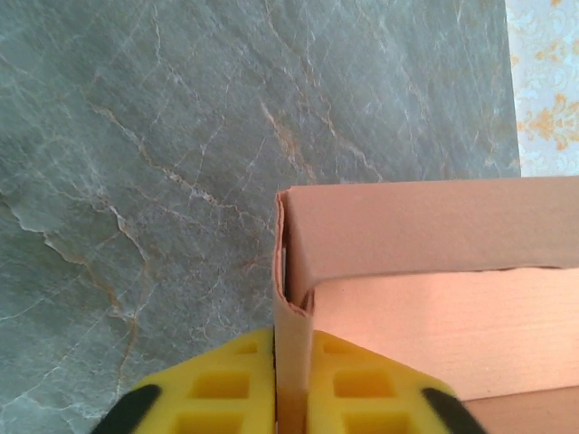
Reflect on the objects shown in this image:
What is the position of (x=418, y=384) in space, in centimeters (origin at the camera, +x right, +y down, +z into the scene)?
(2.4, 3.0, 6.4)

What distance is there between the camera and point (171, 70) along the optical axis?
5.21 inches

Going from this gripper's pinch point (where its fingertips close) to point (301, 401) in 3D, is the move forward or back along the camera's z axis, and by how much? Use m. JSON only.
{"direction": "back", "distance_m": 0.030}

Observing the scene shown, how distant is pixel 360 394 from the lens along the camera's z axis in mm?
71

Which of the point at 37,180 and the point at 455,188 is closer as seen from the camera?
the point at 455,188

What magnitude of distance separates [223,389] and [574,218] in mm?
83

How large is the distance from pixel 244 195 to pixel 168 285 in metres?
0.050

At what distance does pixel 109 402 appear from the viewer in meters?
0.129

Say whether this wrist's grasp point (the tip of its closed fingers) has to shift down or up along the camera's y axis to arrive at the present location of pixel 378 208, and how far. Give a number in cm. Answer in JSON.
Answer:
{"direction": "up", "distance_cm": 3.7}

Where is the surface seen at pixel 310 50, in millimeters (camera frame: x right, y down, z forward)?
(13, -84, 177)

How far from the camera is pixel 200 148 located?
5.62 inches

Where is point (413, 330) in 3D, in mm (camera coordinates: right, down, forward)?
(43, 38, 119)

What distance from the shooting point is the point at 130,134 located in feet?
0.410

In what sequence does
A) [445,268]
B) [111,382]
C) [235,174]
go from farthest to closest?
[235,174], [111,382], [445,268]

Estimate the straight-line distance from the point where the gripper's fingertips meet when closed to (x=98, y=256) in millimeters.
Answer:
74

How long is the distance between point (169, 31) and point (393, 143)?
15.5 centimetres

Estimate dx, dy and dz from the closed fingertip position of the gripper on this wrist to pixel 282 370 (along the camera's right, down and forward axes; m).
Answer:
(-0.002, -0.008, -0.032)

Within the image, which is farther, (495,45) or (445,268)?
(495,45)

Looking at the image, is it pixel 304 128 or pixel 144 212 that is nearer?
pixel 144 212

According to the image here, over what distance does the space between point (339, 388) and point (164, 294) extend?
9.2 centimetres

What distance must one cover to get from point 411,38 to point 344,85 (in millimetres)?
80

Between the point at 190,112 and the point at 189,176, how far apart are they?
0.082 feet

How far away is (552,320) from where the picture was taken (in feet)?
0.414

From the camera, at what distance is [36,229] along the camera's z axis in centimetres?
10.9

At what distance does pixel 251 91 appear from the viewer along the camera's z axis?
0.156 m

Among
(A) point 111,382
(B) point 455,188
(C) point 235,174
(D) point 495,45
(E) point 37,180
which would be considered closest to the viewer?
(B) point 455,188

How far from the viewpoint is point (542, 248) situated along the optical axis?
6.8cm
